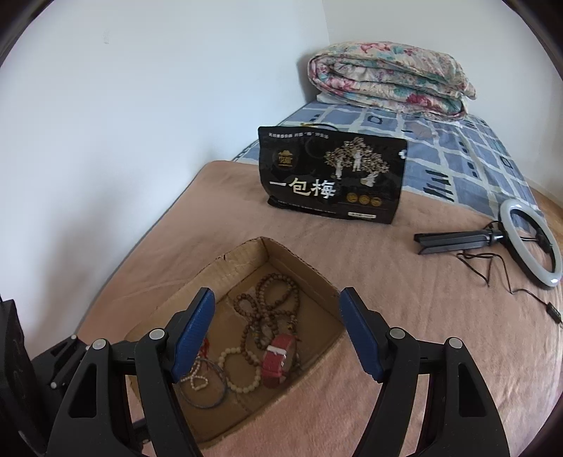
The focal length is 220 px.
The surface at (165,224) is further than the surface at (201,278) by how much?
~17.1 cm
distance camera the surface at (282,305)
~27.6 cm
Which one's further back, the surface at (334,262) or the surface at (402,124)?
the surface at (402,124)
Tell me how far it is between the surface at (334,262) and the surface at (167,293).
~27.2 cm
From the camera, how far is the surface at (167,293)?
~31.9 cm
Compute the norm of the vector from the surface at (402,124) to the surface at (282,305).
~75.9 cm
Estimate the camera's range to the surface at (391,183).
~28.6 cm
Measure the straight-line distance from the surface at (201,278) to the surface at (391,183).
~30.0 cm
